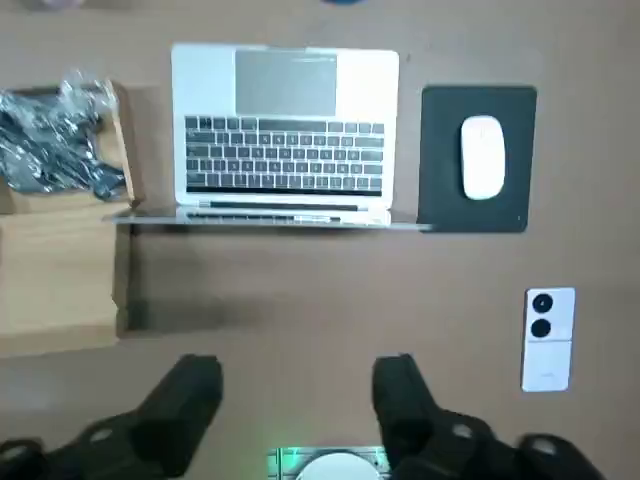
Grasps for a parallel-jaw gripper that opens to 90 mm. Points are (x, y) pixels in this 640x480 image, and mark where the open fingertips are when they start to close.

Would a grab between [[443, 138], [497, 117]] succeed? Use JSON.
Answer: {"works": false, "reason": "off_balance"}

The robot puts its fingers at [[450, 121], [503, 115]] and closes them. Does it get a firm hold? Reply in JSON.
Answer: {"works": false, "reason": "slips"}

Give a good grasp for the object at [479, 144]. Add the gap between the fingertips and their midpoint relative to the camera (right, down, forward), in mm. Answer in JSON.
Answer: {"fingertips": [[451, 163], [505, 144]], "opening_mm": 81, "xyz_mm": [219, -127, 543]}

